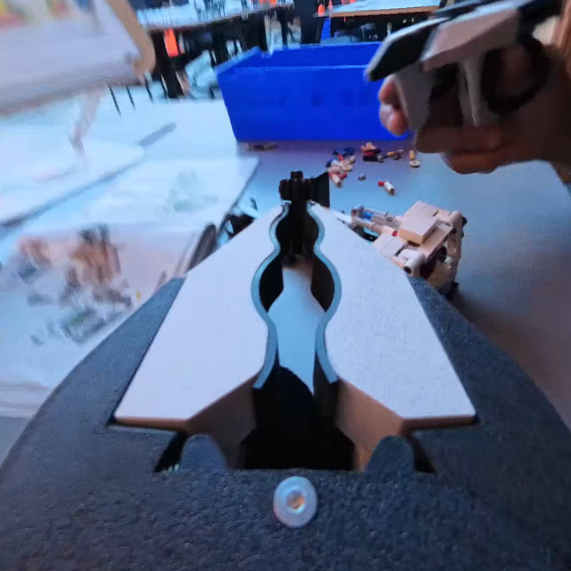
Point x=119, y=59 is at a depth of 45.8 cm.
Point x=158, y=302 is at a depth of 9.1 cm.
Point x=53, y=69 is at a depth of 40.8 cm.
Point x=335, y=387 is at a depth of 7.3 cm.
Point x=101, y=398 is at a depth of 7.1 cm.
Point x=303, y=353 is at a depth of 24.7 cm.
